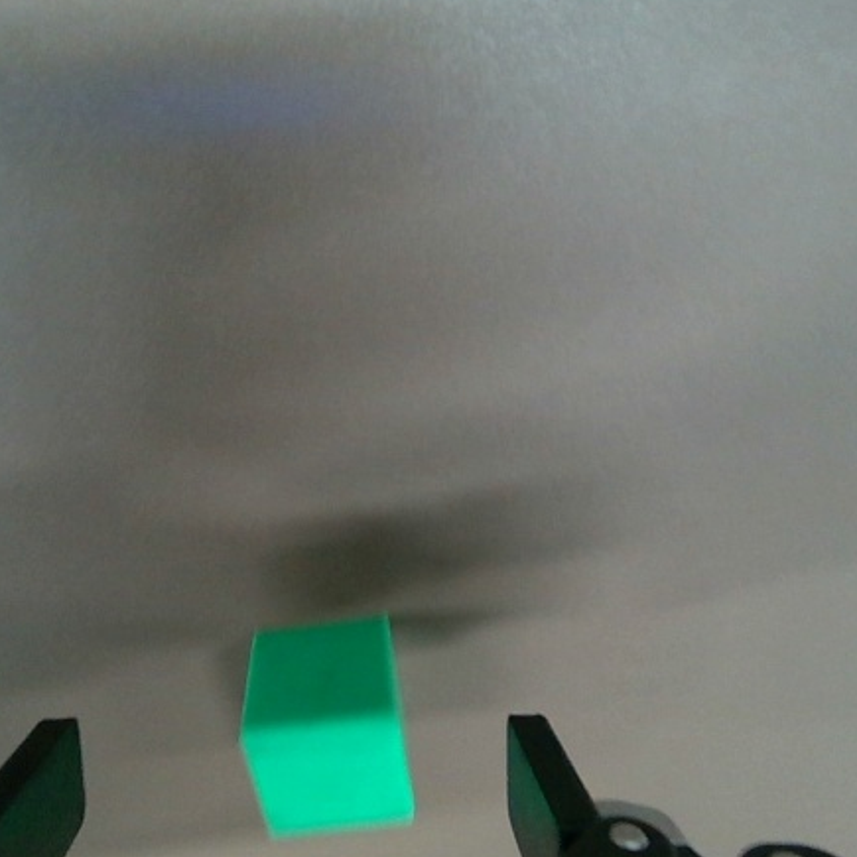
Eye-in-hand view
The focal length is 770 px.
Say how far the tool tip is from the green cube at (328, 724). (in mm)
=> 12 millimeters
